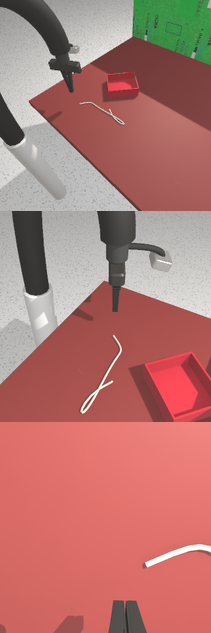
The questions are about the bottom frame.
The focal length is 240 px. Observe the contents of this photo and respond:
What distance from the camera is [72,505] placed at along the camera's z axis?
0.690ft

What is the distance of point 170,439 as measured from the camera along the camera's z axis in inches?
7.57

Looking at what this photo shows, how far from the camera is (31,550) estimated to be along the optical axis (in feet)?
0.73

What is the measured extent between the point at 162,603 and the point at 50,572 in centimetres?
11.1

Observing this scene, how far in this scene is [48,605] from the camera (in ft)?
0.78

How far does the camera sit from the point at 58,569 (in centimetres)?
22.7

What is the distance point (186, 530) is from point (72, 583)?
0.12m

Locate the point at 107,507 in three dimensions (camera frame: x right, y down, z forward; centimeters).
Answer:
(0.2, -1.7, 20.9)

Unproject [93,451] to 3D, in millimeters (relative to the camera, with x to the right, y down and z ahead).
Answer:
(-10, -62, 197)

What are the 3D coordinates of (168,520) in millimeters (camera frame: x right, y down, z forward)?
(55, -6, 210)

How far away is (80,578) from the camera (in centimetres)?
22.9

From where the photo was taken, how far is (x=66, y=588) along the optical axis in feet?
0.76

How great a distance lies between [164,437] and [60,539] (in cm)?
12.3

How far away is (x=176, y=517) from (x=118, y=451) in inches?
2.97

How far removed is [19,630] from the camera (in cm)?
24.7

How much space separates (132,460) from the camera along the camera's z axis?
198 mm
